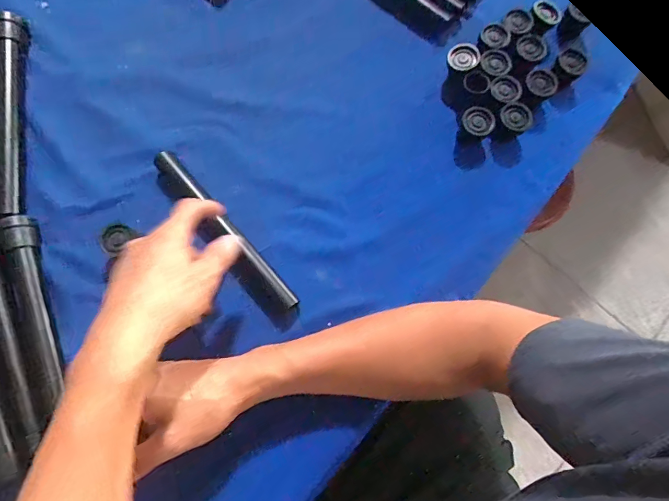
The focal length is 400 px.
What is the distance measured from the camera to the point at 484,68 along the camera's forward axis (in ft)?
1.440

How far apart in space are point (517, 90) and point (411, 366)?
316mm

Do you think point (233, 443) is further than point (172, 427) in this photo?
Yes

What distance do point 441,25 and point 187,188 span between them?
35.0 centimetres

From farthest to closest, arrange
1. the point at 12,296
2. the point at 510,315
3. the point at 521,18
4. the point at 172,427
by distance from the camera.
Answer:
the point at 521,18
the point at 12,296
the point at 510,315
the point at 172,427

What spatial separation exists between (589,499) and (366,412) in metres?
0.220

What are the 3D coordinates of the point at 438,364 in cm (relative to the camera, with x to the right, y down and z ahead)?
(8.9, 9.7, 34.6)

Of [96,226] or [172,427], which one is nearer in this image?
[172,427]

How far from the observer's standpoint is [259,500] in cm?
41.3

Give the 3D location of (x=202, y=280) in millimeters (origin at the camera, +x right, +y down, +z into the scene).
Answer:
(-102, 23, 313)

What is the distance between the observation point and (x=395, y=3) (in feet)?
1.807

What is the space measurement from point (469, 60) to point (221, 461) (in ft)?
1.646

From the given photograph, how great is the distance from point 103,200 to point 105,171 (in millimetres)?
32

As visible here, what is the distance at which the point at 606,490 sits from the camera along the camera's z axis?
22.3 cm

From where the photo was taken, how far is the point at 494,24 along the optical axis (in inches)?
17.76

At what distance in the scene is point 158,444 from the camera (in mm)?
316

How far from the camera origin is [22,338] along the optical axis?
15.42 inches

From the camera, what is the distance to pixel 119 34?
0.488 meters

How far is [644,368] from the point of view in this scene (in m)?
0.248

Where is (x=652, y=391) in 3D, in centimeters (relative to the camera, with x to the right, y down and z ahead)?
(18.7, 8.3, 23.8)

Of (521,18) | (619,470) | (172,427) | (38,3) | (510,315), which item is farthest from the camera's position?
(38,3)

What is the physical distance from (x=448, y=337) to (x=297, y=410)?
19.0cm

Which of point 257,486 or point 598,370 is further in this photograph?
point 257,486
